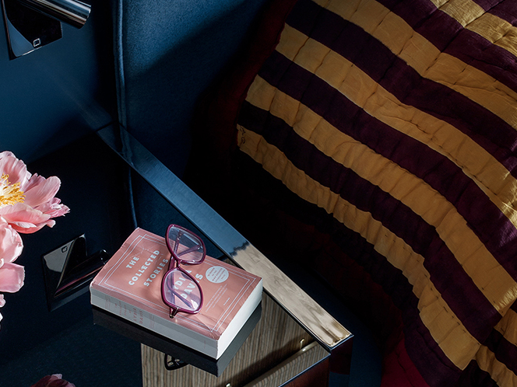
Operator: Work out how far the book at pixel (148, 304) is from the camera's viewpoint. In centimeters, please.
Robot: About 188.0 cm
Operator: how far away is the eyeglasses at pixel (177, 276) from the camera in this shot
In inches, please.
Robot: About 74.8 in
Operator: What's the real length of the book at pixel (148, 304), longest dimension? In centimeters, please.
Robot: About 19.4 cm
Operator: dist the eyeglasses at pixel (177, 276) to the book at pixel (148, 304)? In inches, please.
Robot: About 2.1 in
